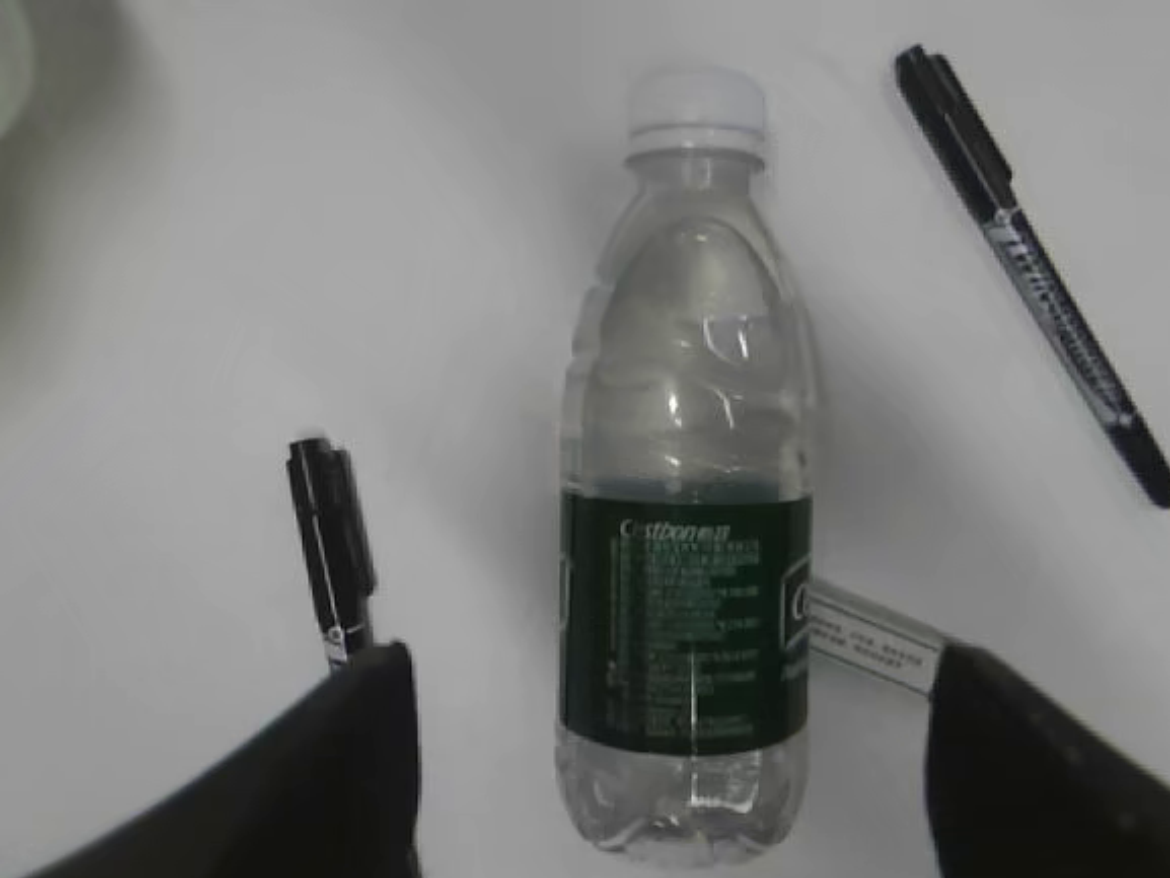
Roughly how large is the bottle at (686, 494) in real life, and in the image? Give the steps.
Physical size: about 18.0 cm
Edges: (679, 864), (694, 72)
Apparent size = sqrt((694 - 679)^2 + (864 - 72)^2) = 792 px
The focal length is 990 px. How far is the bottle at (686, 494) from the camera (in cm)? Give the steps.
Distance = focal length * physical size / apparent size = 990 * 18.0 / 792 = 22.5 cm
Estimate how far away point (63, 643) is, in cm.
26.5
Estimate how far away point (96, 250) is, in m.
0.26
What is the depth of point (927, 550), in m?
0.27
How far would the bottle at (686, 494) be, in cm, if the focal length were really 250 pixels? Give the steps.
Distance = focal length * physical size / apparent size = 250 * 18.0 / 792 = 5.7 cm
